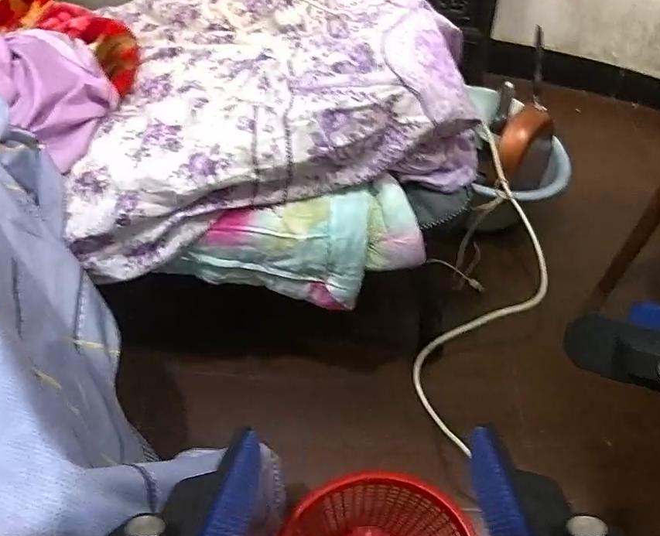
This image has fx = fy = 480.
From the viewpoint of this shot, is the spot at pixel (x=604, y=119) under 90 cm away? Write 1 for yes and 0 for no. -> 0
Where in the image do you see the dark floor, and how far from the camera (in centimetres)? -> (x=598, y=207), 100.7 cm
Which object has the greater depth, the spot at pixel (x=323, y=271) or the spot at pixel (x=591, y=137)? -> the spot at pixel (x=591, y=137)
